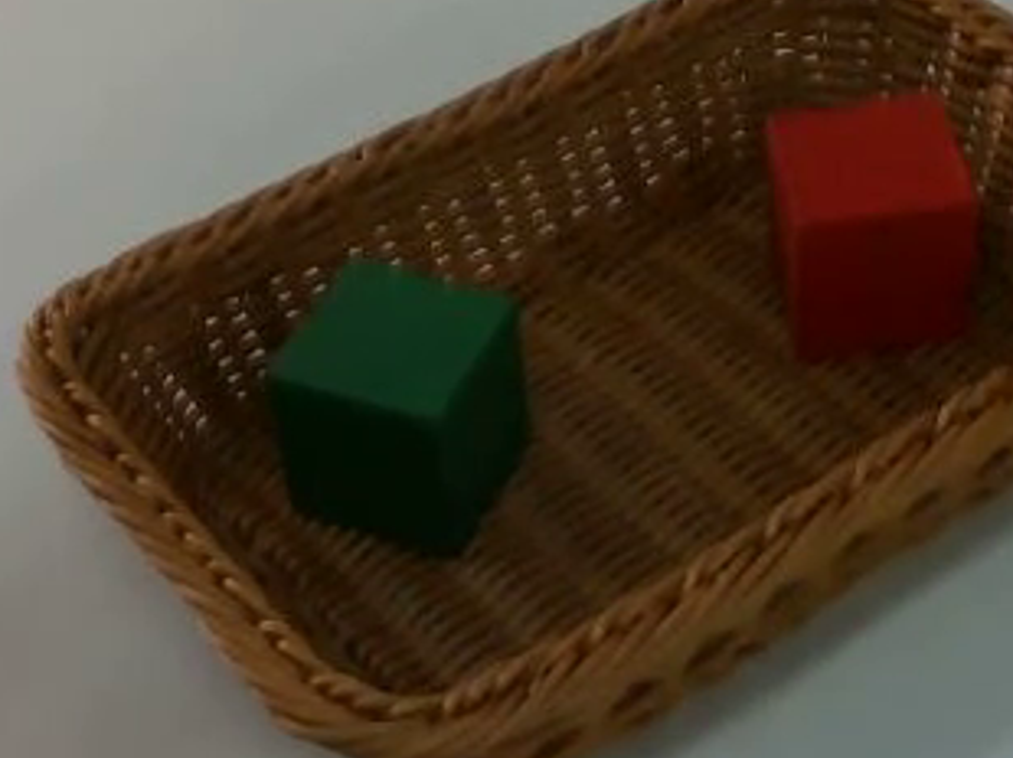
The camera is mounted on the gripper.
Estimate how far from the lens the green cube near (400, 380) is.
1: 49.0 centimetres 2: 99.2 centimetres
1
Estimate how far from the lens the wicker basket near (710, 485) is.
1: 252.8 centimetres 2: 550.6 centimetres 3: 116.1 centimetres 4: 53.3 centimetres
4
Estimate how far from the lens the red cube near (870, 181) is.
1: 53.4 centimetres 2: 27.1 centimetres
1
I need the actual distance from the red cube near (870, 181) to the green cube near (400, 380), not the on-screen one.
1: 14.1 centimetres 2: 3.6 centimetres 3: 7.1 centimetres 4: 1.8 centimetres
1
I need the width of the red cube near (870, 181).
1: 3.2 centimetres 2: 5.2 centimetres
2
